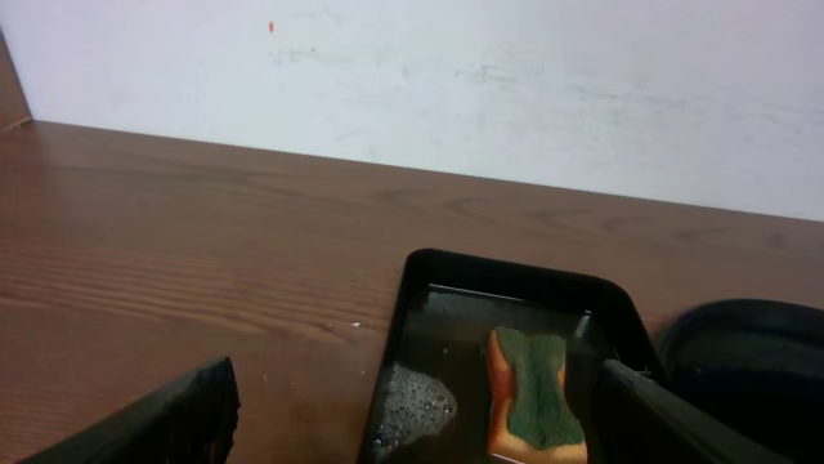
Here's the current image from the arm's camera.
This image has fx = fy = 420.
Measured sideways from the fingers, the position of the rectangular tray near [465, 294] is 4.4 cm right.
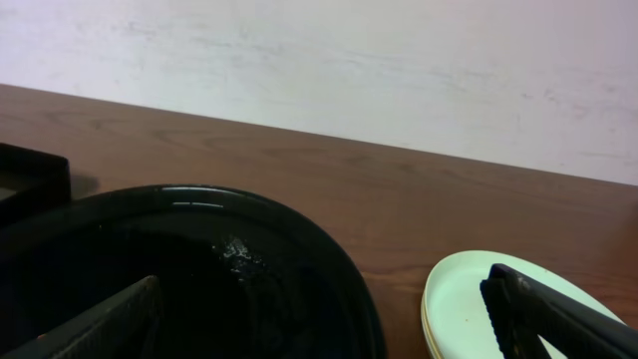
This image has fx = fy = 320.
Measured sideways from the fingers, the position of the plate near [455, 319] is 12.3 cm right.
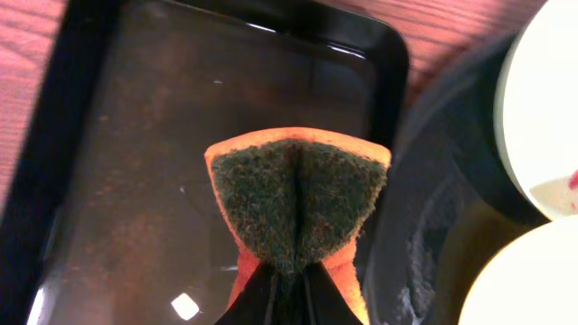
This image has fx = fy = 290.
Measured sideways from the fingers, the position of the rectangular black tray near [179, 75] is 7.2 cm left.
